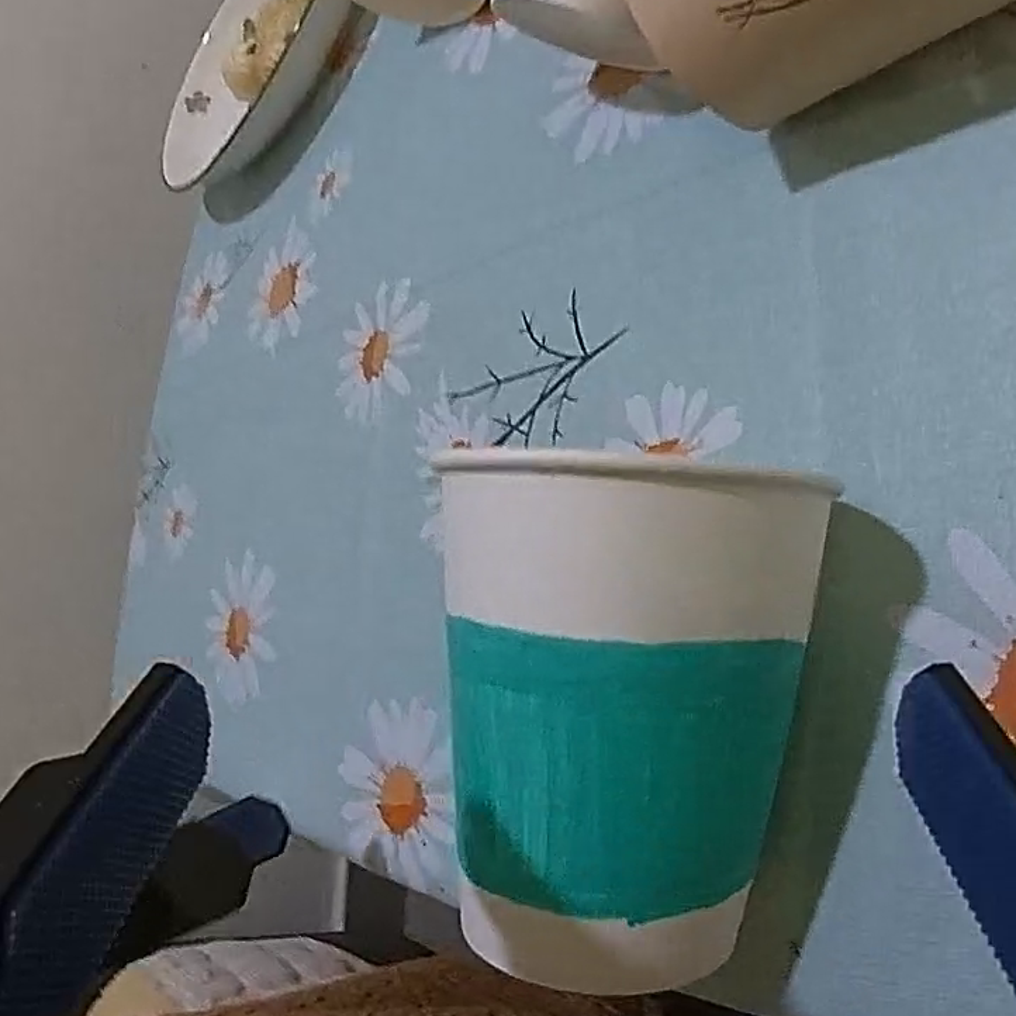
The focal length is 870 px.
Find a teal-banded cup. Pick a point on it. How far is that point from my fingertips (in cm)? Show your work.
Where the fingertips would meet: at (550, 681), depth ≈ 12.9 cm
Teal-banded cup: at (628, 601), depth ≈ 12.8 cm
Forward = object depth - fingertip depth = 12.8 - 12.9 = -0.1 cm
Right of the fingertips ≈ 1.2 cm
Down from the fingertips ≈ -1.3 cm
Straight-line distance = √(forward² + right² + down²) = √((-0.1)² + 1.2² + (-1.3)²) = 1.8 cm
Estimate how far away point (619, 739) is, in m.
0.129
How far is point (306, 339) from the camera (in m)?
0.355
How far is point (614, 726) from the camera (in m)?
0.129
